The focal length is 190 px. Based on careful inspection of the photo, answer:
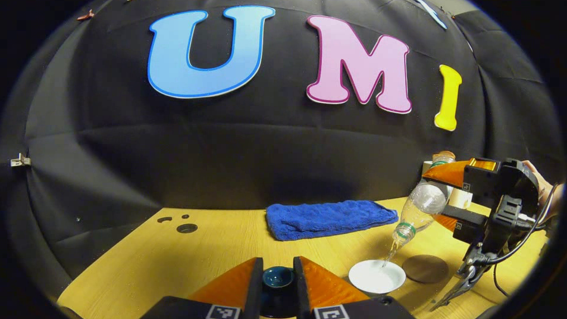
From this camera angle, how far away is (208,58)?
357 millimetres

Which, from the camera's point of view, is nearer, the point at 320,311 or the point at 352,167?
the point at 320,311

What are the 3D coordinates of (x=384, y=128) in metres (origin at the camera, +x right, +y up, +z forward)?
(0.298, 0.106, 0.499)

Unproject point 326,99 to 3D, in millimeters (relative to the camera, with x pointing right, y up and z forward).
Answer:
(109, 170, 446)

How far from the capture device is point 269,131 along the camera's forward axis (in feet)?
1.491

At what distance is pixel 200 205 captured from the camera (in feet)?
1.700

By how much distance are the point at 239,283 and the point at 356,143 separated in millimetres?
489

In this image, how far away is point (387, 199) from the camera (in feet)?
1.947

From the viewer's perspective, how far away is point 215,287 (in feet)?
0.273

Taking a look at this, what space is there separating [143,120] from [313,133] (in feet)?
1.454

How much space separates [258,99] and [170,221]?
1.410 feet

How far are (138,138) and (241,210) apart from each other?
38.2 centimetres

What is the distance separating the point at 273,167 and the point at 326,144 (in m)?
0.154

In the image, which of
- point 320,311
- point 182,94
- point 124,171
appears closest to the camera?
point 320,311

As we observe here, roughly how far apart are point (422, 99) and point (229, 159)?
0.650m

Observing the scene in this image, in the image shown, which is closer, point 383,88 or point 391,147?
point 383,88

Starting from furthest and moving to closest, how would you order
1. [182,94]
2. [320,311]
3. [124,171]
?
1. [124,171]
2. [182,94]
3. [320,311]

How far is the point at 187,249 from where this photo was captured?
309 mm

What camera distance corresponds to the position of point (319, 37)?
394 mm

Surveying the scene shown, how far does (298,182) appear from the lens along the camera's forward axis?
0.520m

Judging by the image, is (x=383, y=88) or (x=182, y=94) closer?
(x=182, y=94)

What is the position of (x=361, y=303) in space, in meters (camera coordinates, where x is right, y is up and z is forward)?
(0.039, -0.076, 0.059)

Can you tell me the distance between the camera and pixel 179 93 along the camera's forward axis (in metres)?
0.364
